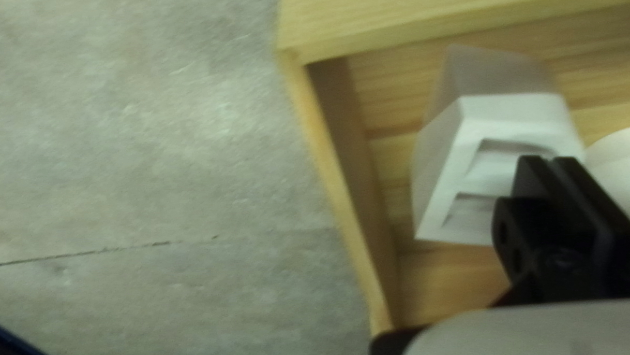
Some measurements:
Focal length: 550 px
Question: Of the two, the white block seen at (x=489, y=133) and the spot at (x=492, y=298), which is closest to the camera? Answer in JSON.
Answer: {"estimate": "white block seen at (x=489, y=133)"}

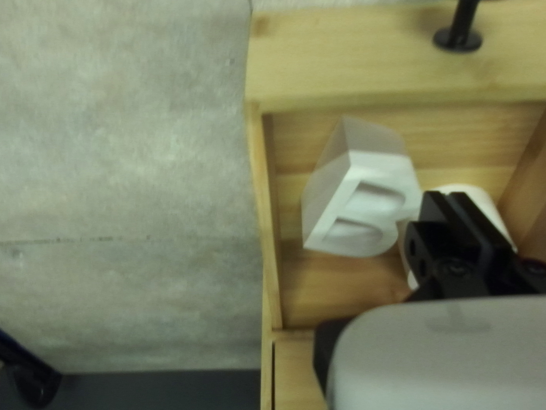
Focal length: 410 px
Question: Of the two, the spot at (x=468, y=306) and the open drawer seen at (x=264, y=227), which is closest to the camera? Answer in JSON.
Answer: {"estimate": "spot at (x=468, y=306)"}

